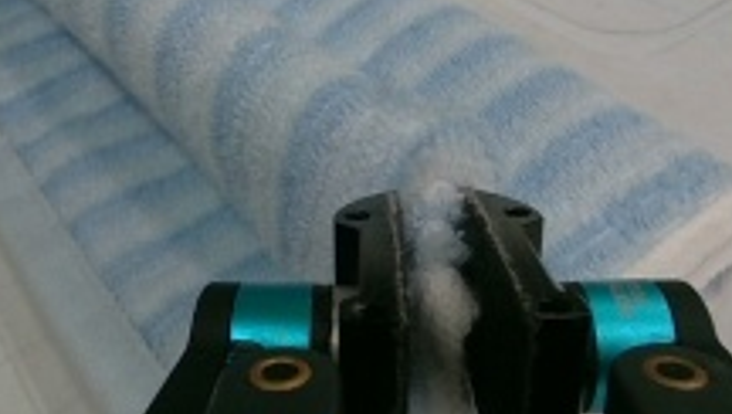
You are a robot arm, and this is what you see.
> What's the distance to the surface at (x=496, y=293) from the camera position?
Estimated at 0.086 m.
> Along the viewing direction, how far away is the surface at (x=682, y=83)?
0.199 m from the camera.
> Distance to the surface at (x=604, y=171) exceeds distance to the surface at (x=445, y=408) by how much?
Estimated 0.041 m.
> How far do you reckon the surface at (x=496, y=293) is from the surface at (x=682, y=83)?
Around 0.139 m.
